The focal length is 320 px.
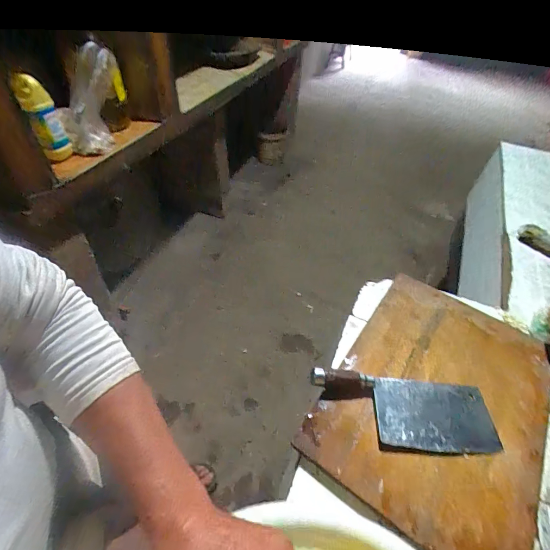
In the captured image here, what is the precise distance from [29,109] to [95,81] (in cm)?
29.3

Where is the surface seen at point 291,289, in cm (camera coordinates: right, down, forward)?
(8.8, 7.9, 168.9)

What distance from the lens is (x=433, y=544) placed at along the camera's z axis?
41.0 centimetres

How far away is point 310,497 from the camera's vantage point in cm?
45.3

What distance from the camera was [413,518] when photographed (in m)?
0.425

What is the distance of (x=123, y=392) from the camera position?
0.289 m

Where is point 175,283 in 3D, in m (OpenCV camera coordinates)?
(-0.491, 0.041, 1.573)

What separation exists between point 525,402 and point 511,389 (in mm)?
26

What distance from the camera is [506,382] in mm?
555

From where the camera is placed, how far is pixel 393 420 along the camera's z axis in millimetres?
495

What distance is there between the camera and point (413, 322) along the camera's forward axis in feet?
2.054

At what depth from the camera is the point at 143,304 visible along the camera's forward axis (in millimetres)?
1529

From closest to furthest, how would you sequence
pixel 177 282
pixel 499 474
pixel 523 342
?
pixel 499 474 < pixel 523 342 < pixel 177 282

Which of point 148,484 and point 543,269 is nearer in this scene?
point 148,484

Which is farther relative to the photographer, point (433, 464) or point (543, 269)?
point (543, 269)

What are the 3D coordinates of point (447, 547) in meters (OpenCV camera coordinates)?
(0.220, 0.349, 0.409)

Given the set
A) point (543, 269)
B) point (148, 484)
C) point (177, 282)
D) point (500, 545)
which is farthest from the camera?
point (177, 282)

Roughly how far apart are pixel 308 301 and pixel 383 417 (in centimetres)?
118.7

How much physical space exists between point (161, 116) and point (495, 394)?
4.073ft

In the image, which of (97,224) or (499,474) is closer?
(499,474)

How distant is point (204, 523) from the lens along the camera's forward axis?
24.0 centimetres

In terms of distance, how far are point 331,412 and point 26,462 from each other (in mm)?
394

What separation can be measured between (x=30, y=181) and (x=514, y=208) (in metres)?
1.376
